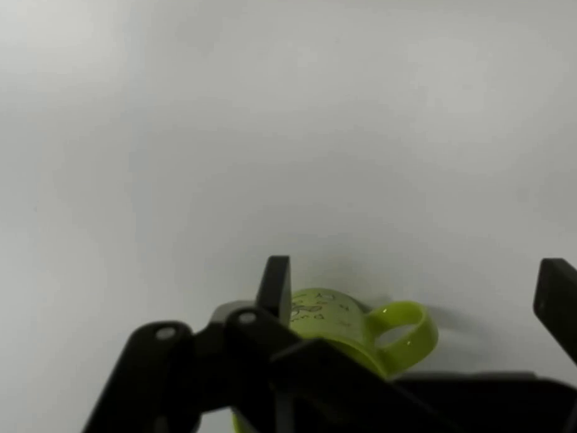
Question: Which is closer to where the photo was taken from, the cup at <327, 314> or the surface at <53, 259>?
Answer: cup at <327, 314>

Question: More than 0.2 metres between the camera and the surface at <212, 338>? Yes or no?
Answer: No.

Question: In this picture, how far from the camera is the surface at <283, 184>, in m? Digits only.
Answer: 0.320

